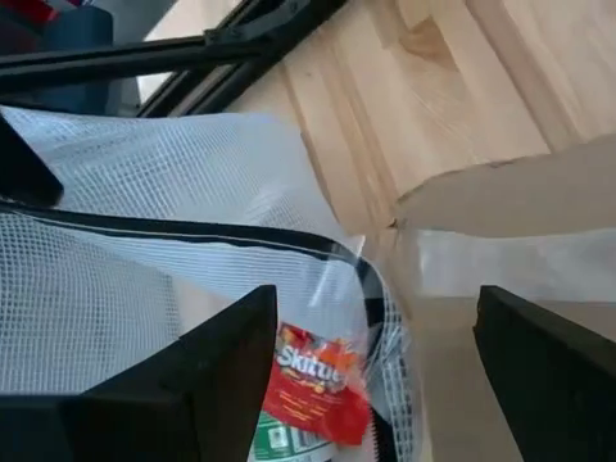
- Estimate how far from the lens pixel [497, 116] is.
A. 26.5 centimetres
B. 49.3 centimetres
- A
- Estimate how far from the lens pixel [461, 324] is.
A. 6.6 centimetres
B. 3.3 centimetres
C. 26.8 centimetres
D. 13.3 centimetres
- C
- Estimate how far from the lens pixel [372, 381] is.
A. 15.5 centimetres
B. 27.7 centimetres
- B
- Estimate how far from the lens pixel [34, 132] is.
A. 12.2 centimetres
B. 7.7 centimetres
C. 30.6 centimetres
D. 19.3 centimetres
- D
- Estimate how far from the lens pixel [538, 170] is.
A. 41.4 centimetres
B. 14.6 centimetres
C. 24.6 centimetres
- C
